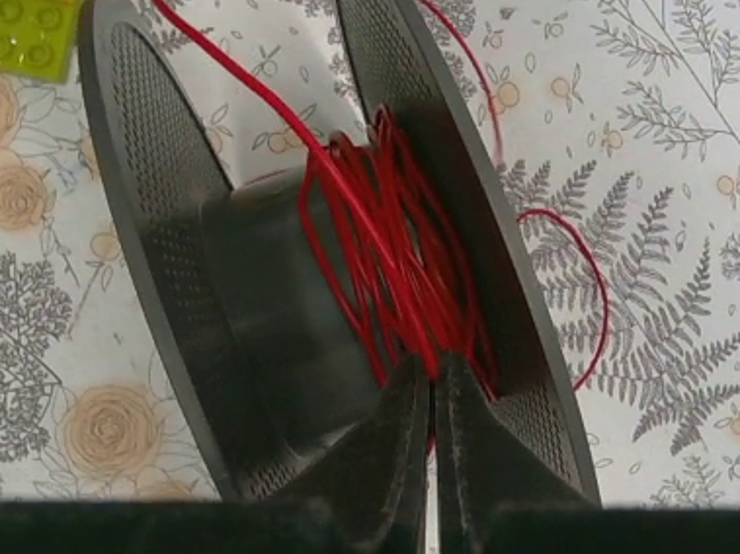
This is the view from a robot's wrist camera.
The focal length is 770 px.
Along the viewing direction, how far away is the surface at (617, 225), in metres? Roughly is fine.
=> Its depth is about 0.34m.
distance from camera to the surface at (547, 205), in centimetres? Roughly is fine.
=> Roughly 34cm from the viewpoint.
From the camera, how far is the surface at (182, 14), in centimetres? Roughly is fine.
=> 34cm from the camera.
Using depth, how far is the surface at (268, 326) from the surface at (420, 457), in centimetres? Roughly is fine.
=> approx 12cm
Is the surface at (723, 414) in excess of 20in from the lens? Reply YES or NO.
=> NO
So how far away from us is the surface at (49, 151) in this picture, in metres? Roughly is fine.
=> Somewhere near 0.33m.
